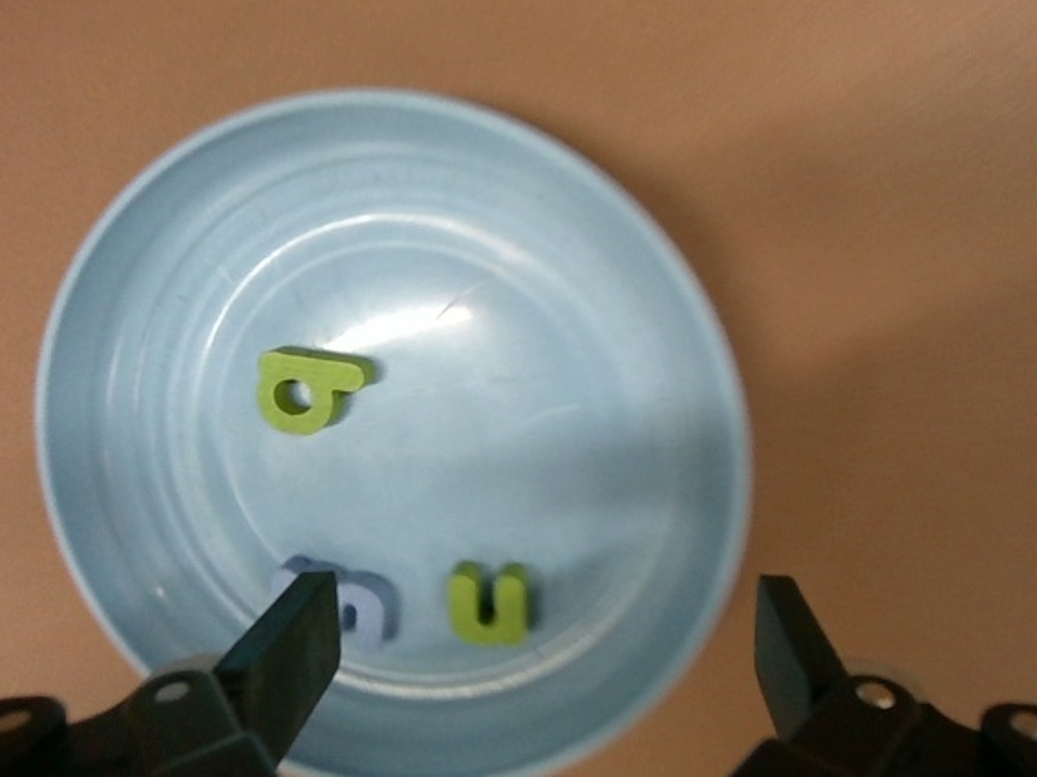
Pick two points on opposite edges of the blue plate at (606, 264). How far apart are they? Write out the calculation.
True size ≈ 19.6 cm
Edge pixels: (37, 434), (747, 434)
Size in the image = 747 − 37 = 710 px
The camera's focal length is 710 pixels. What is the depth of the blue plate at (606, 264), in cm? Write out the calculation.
Distance = focal length × true size / size in the image = 710 × 19.6 / 710 = 19.6 cm
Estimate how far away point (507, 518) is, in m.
0.21
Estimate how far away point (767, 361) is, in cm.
20.4
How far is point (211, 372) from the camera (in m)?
0.21
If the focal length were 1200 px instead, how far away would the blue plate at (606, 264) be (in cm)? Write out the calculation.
Distance = focal length × true size / size in the image = 1200 × 19.6 / 710 = 33.1 cm
